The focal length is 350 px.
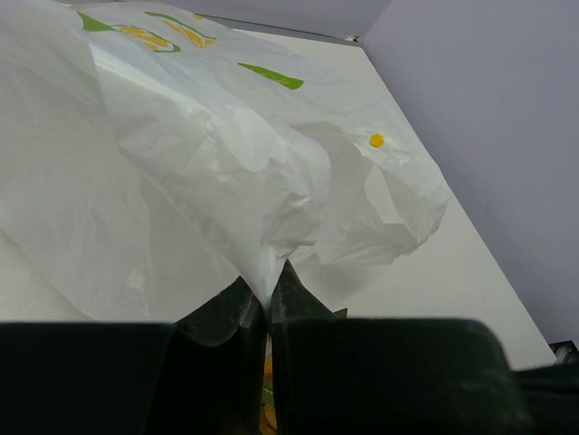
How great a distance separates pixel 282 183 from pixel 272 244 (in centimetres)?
2.1

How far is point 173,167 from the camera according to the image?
10.5 centimetres

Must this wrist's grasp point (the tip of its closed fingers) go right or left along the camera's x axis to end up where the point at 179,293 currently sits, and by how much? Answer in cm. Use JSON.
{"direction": "left", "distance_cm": 9.3}

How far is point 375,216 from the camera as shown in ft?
1.040

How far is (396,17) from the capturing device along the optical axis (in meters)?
0.716

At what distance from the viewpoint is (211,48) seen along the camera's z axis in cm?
30.2

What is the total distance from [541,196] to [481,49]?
0.913 feet

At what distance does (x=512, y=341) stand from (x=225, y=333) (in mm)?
628

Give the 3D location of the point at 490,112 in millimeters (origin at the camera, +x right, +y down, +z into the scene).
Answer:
(372, -199, 633)

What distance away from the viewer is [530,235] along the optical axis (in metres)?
0.634

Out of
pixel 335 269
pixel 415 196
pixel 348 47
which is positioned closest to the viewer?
pixel 415 196

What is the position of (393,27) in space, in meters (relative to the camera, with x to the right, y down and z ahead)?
(0.226, -0.404, 0.727)

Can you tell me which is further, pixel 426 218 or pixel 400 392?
pixel 426 218

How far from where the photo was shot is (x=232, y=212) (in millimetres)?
105

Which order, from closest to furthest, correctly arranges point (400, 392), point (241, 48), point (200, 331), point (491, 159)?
point (400, 392) < point (200, 331) < point (241, 48) < point (491, 159)

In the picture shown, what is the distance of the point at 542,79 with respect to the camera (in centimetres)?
56.7

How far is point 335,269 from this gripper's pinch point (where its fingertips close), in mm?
300

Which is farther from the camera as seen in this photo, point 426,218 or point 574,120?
point 574,120

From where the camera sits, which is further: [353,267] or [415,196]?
[353,267]

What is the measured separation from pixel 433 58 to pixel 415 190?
0.532m

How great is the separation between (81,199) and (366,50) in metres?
0.696

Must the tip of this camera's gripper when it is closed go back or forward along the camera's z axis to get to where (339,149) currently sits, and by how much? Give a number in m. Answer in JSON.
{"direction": "forward", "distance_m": 0.154}

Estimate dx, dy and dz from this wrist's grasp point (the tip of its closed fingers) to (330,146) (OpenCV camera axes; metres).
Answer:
(0.045, -0.082, 0.154)

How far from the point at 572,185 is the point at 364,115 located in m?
0.470

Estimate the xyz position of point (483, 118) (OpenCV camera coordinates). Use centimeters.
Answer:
(36.5, -19.2, 64.3)

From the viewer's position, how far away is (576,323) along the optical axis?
0.616 m

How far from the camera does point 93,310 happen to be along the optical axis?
0.293 meters
